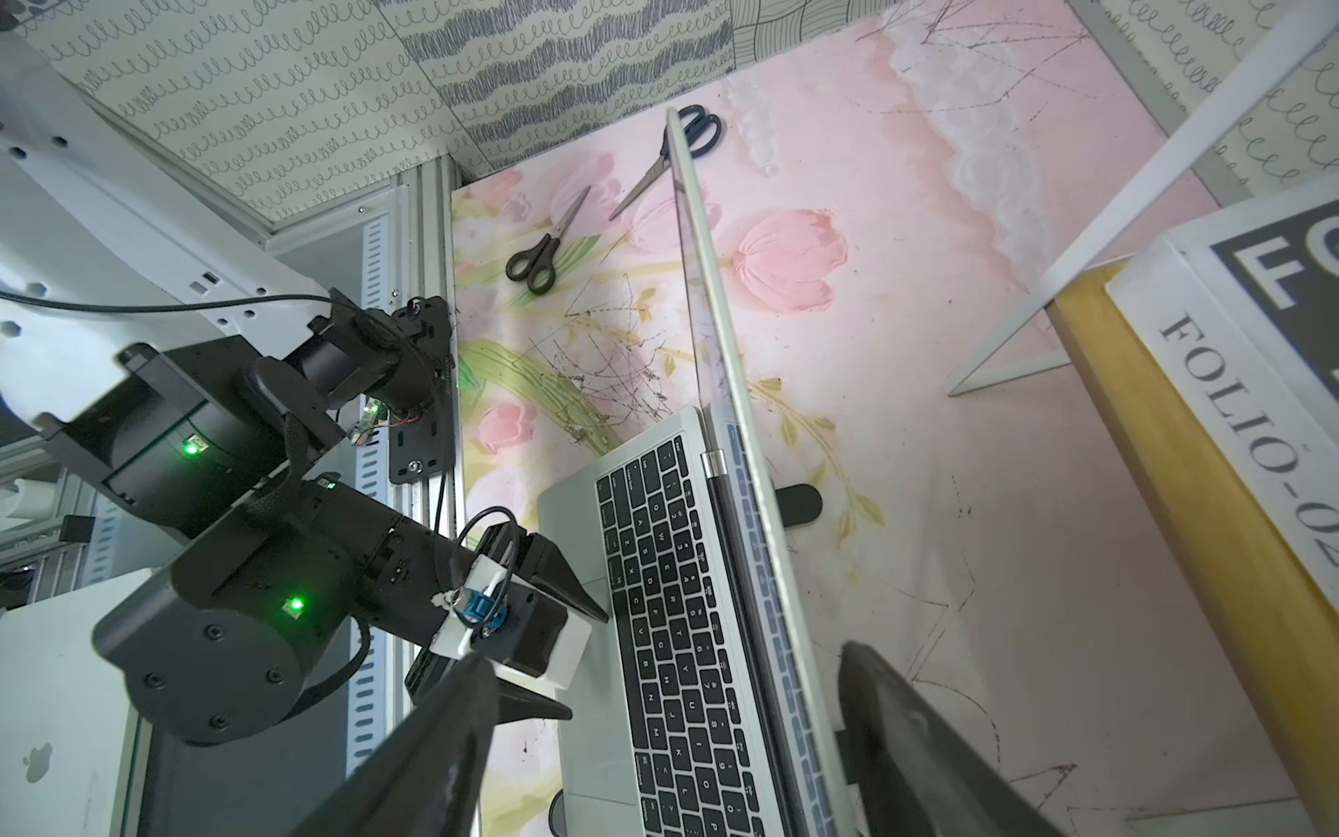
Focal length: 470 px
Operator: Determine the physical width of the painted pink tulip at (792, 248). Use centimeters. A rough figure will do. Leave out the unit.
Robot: 11
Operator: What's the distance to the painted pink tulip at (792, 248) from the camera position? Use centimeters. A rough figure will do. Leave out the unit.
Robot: 47
